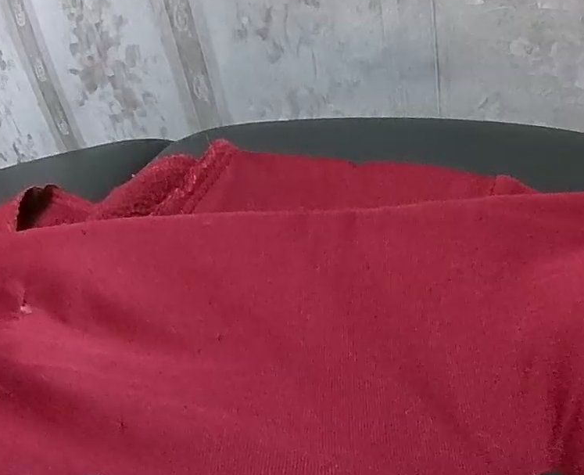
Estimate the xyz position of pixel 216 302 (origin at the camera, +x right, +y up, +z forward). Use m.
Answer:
(-0.024, -0.021, 0.153)

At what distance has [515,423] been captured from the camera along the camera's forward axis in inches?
4.35

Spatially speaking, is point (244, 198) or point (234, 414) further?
point (244, 198)

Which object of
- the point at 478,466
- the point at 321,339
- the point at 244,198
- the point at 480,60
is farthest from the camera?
the point at 480,60

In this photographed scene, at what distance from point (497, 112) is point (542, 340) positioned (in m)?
0.245

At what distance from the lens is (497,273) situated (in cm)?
14.3

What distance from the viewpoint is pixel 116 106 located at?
1.419 ft

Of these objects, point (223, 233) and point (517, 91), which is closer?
point (223, 233)

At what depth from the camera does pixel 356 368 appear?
13.1cm

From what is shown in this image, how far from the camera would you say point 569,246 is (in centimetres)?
14.5

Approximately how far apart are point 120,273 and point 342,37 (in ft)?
0.815

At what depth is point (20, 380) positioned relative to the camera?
14.9 centimetres

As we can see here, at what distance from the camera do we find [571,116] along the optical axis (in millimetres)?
299

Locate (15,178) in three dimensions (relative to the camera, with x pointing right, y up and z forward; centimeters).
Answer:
(-27.6, 7.2, 42.4)

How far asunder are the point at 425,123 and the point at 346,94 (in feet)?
0.267

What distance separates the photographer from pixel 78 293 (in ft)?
0.553

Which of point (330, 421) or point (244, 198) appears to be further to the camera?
point (244, 198)

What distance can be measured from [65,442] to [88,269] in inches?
2.63

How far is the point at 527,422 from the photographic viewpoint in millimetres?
110

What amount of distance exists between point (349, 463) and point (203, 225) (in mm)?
97

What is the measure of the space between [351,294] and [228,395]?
48mm

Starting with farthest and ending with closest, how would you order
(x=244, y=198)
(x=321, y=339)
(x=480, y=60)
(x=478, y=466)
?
(x=480, y=60), (x=244, y=198), (x=321, y=339), (x=478, y=466)

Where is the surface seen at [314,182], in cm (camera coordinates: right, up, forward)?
(1.0, 2.5, 22.1)
